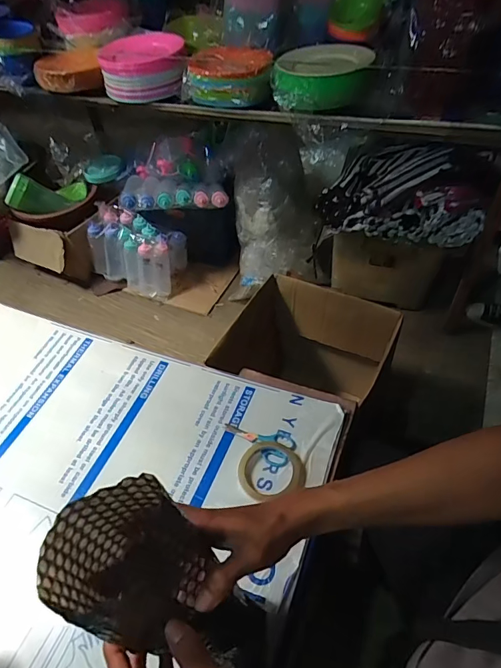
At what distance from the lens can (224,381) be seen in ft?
2.615

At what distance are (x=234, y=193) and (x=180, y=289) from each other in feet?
1.544

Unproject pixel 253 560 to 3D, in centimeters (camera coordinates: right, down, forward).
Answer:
(0.3, 19.1, 35.9)

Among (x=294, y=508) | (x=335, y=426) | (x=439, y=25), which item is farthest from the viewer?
(x=439, y=25)

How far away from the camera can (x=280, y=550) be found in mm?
389

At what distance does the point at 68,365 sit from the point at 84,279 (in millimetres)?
893

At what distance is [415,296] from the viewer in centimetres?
149.0

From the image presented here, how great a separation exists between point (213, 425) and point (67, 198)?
1.323m

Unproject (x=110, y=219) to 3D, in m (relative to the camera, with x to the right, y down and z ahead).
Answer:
(-0.518, -0.422, 1.568)

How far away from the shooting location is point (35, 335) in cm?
88.7

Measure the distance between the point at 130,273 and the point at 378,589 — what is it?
4.247 feet

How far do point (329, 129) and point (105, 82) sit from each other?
0.646 metres

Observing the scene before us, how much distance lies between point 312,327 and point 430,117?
56.2 cm

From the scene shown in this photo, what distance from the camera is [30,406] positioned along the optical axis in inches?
31.00

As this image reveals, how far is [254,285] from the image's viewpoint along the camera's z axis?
151.6 centimetres

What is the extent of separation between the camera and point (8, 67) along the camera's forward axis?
1.237m

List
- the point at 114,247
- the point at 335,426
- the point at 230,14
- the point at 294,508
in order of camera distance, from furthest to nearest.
the point at 114,247 > the point at 230,14 > the point at 335,426 > the point at 294,508

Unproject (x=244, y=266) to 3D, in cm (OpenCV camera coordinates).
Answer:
(-2.3, -24.1, 151.4)

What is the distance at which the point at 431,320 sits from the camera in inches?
57.30

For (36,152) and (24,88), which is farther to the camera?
(36,152)

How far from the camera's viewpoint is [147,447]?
2.319ft

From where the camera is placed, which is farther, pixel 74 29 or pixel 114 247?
pixel 114 247

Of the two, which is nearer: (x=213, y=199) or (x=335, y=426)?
(x=335, y=426)
